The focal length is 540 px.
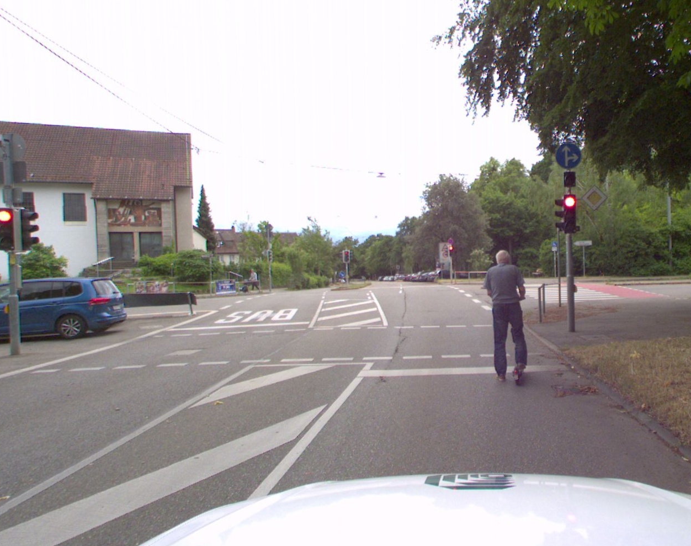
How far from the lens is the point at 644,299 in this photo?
772 inches

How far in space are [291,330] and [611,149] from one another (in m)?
9.71

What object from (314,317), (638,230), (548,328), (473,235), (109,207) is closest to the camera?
(548,328)

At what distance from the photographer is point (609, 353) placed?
280 inches

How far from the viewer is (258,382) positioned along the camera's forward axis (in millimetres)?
7953

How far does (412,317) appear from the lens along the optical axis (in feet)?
53.7

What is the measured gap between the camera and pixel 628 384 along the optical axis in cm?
554

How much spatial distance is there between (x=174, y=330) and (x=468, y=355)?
984 cm

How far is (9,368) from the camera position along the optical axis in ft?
36.5

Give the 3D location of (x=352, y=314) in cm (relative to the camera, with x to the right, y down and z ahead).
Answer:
(41, 138, 1843)

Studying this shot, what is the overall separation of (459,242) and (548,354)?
42.2m

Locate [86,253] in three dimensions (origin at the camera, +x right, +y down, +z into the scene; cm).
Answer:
(-1958, -156, 4789)

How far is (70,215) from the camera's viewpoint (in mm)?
47731

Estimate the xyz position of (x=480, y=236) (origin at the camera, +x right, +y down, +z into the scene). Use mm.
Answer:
(13362, -3507, 50279)

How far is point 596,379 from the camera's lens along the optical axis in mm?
6516

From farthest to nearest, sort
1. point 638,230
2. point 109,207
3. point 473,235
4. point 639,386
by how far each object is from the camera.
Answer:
point 473,235 → point 109,207 → point 638,230 → point 639,386

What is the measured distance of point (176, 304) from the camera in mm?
21047

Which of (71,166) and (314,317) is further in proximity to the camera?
(71,166)

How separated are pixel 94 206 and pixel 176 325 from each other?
104 feet

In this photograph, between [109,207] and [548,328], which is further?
[109,207]

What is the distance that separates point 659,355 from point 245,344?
846 cm

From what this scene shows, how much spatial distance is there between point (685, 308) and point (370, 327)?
926cm

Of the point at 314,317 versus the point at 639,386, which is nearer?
the point at 639,386
